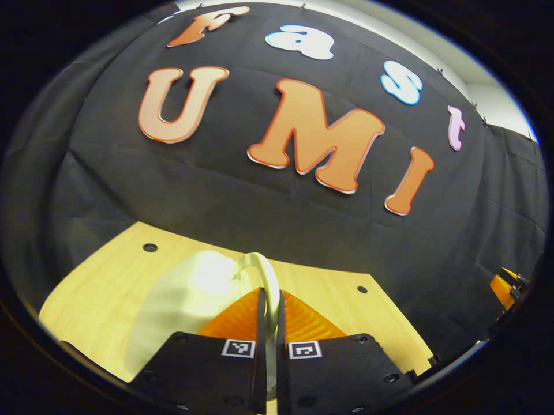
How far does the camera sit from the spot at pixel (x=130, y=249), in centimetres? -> 49.7 centimetres
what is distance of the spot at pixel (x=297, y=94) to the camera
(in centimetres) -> 42.2 centimetres
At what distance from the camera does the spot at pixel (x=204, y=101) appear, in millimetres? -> 415 millimetres
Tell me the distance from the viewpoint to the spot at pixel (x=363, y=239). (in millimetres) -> 639 millimetres
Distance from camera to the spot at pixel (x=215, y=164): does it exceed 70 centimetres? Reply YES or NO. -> NO
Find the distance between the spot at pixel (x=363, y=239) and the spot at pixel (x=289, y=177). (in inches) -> 15.4 inches
